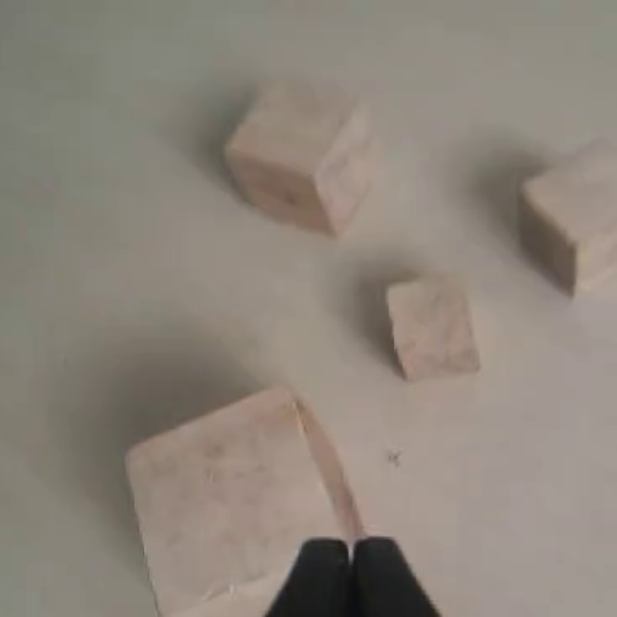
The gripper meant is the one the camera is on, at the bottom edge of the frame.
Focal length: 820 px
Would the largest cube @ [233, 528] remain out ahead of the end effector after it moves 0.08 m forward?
yes
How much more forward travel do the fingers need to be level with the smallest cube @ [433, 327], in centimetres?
28.2 cm or so.
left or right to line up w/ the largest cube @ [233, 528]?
Left, judging by the image.
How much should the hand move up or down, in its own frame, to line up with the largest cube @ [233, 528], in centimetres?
The up/down move of the end effector in its own frame that lines it up with the largest cube @ [233, 528] is 10.2 cm down.
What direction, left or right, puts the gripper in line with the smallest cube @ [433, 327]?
For the smallest cube @ [433, 327], it's right.
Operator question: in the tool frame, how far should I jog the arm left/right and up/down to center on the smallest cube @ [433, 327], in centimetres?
You'd move 4.6 cm to the right and 5.0 cm down.
